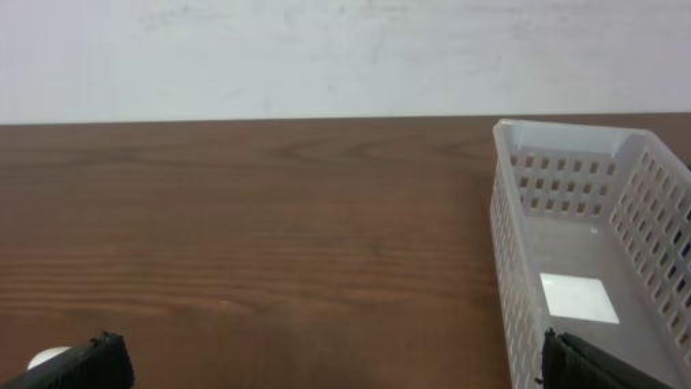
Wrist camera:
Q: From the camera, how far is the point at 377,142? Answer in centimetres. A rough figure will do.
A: The depth is 55 cm.
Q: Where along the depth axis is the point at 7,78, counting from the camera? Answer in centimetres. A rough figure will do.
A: 56 cm or so.
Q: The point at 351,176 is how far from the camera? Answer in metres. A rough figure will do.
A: Estimated at 0.48 m.
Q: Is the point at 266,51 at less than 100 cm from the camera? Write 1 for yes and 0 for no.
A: 1
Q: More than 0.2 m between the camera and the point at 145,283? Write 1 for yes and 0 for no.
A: 1
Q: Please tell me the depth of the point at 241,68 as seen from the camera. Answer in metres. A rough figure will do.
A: I'd estimate 0.57 m.
